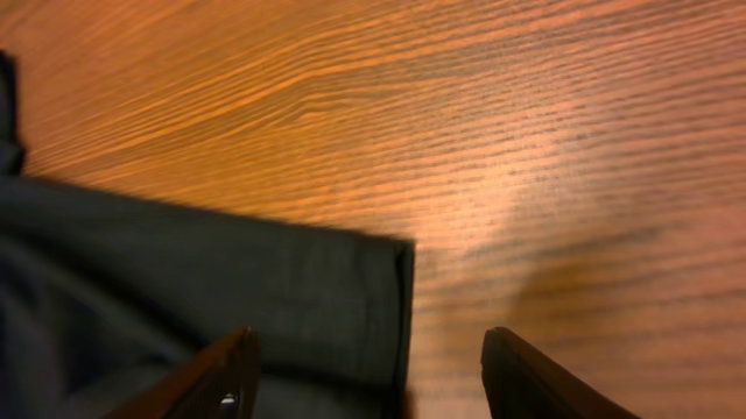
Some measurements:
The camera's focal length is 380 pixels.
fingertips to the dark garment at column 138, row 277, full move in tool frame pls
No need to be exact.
Left by 16 centimetres, down by 8 centimetres, forward by 14 centimetres.
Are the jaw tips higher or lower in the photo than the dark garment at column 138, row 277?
Lower.
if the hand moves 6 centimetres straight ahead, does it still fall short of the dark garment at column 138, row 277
Yes.
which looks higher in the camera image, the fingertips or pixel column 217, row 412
The fingertips.
